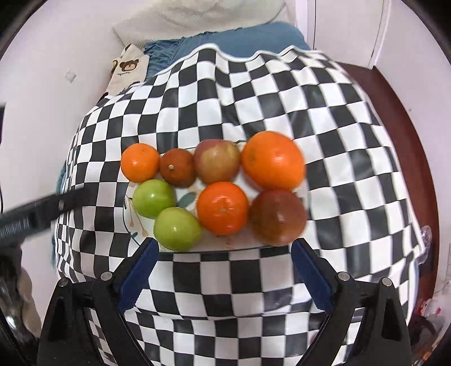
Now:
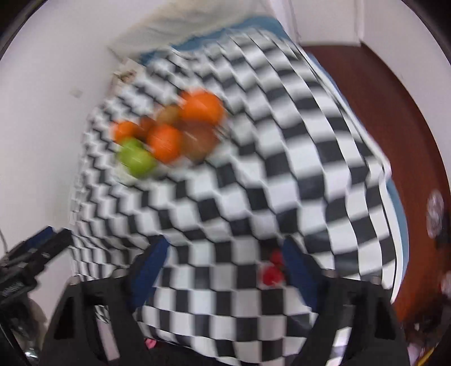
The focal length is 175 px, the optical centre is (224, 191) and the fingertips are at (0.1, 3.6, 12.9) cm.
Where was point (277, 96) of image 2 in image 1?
[359, 161]
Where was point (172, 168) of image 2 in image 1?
[231, 244]
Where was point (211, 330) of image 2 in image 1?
out of view
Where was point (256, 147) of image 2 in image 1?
[340, 229]
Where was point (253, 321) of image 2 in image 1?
out of view
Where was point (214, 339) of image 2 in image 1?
out of view
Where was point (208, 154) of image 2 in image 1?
[293, 239]
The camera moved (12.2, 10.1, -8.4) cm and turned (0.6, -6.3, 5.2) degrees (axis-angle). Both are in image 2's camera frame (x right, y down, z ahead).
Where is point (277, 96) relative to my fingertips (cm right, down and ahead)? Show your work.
Match in image 1: (359, 161)
Lens distortion: too large to triangulate
Estimated depth ≈ 25.1 cm
Right of the camera ≈ 8.9 cm
Down from the camera ≈ -15.7 cm
From the fingertips = (right, down, depth) - fingertips = (8.9, -15.7, 25.1) - (0.1, 3.6, 12.9) = (8.8, -19.3, 12.2) cm
Between the fingers? no
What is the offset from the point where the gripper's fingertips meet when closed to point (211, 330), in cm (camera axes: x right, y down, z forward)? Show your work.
Match in image 1: out of view, so can't triangulate
Estimated depth ≈ 21.5 cm
Right of the camera ≈ -2.1 cm
Down from the camera ≈ 22.7 cm
From the fingertips = (right, down, depth) - fingertips = (-2.1, 22.7, 21.5) - (0.1, 3.6, 12.9) = (-2.2, 19.1, 8.6) cm
Between the fingers? no
